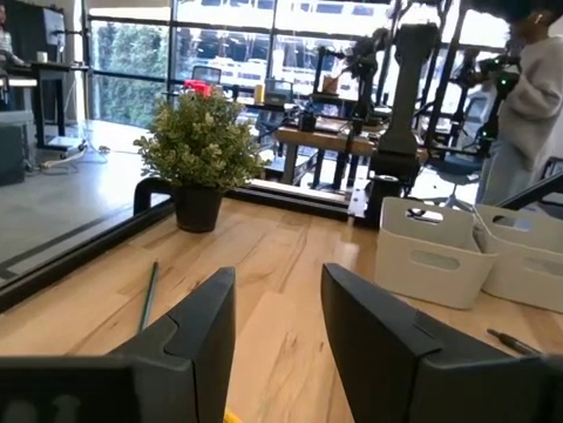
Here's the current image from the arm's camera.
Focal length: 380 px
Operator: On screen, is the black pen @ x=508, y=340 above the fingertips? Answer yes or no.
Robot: No.
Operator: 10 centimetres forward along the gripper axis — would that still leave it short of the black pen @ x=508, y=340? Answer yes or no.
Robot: yes
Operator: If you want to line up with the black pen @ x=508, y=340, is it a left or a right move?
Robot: Right.
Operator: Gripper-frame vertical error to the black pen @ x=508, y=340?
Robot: Down 21.9 centimetres.
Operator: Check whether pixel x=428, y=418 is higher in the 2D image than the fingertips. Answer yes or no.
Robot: No.
